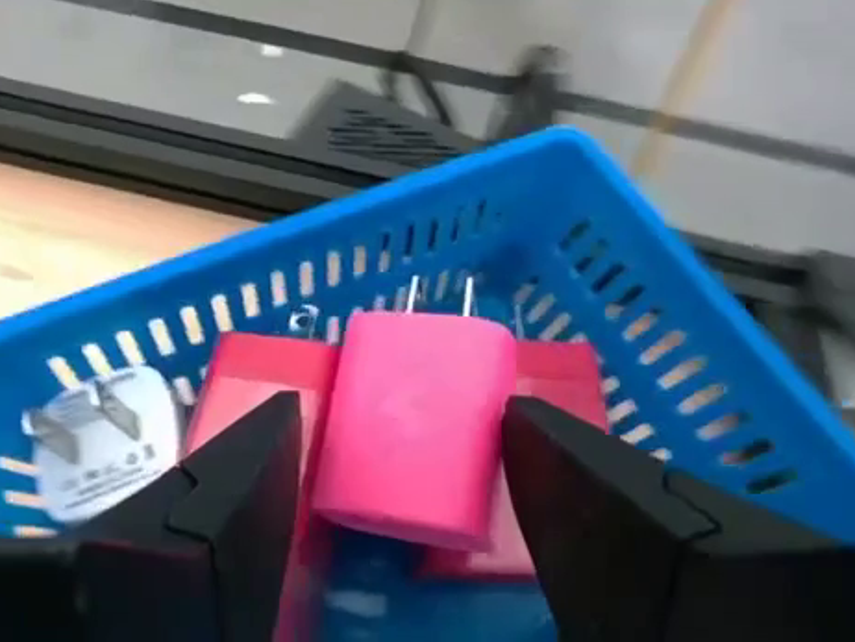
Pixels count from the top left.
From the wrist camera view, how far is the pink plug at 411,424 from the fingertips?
It's 21 millimeters.
